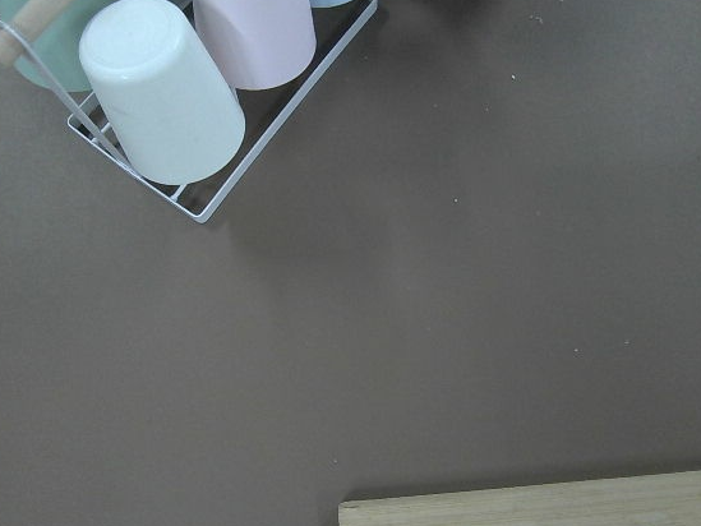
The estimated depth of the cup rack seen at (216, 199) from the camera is 43.4cm.
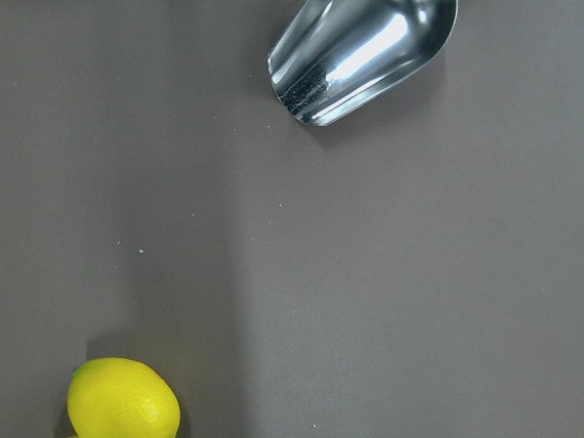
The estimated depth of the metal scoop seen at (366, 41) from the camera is 34.5cm.
